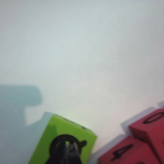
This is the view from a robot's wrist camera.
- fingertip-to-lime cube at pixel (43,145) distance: 6.5 centimetres
